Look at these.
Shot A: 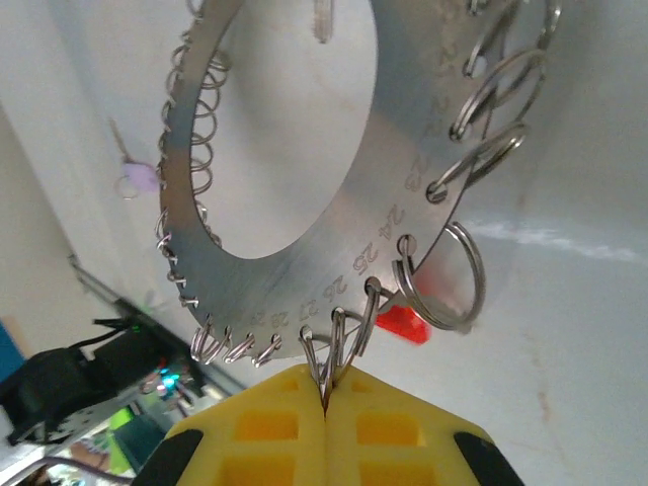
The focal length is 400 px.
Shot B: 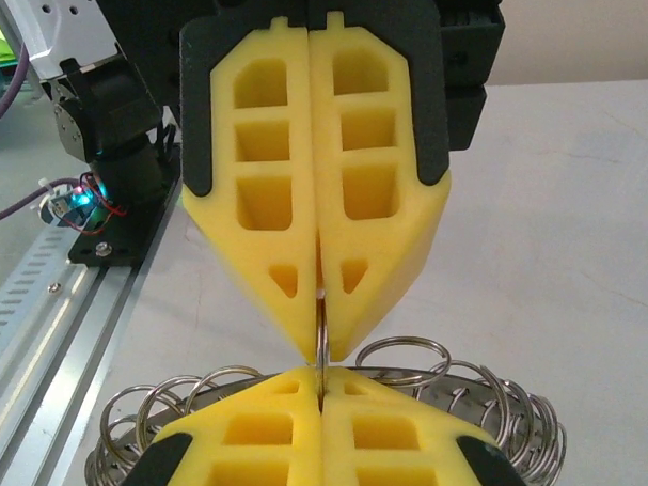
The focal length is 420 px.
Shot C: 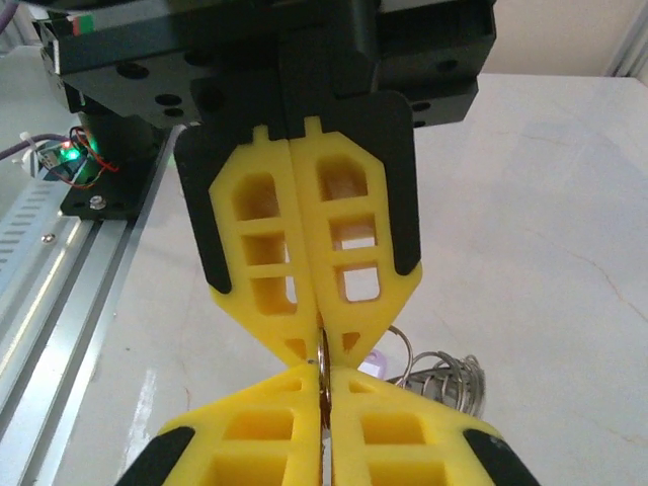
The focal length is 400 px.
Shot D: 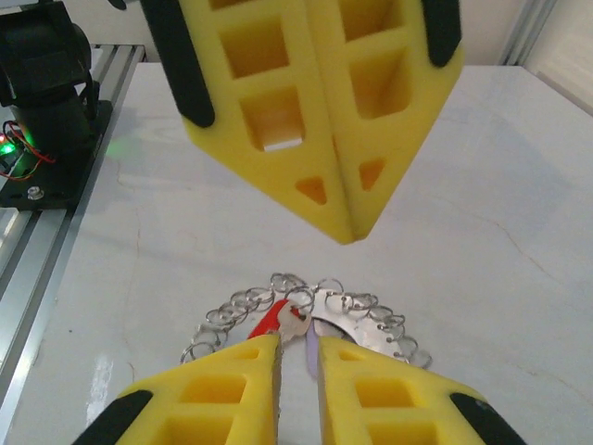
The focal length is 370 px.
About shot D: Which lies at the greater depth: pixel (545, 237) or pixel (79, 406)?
Pixel (545, 237).

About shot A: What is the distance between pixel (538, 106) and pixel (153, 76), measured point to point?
About 20.5 centimeters.

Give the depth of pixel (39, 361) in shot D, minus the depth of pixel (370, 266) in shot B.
16.9 centimeters.

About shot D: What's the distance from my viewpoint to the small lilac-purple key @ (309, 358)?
About 25.9 centimeters.

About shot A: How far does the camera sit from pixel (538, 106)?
About 10.0 centimeters.

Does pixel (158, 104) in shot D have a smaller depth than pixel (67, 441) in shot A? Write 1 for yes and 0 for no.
0

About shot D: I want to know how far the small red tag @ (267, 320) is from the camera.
About 27.2 centimeters.

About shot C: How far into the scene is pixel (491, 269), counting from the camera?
About 34.6 centimeters.

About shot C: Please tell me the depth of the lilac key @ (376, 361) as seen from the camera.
About 28.0 centimeters.

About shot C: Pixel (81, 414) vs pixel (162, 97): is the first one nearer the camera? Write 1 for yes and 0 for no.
0

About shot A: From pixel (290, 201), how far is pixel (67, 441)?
About 40.4 centimeters.

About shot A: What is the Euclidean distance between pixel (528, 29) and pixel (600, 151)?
About 3.4 centimeters.

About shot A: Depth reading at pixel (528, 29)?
About 9.4 centimeters.

